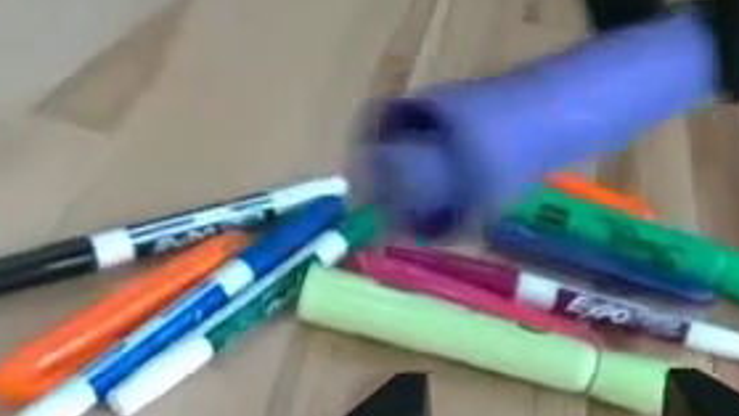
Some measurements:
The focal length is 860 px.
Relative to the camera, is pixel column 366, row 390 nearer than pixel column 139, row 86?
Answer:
yes
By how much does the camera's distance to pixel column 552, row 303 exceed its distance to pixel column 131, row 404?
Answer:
0.048 m
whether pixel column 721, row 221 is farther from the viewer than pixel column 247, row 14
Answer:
no
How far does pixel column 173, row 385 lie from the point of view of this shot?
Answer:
0.249 m
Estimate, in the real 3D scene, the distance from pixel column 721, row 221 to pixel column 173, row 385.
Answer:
0.230 m
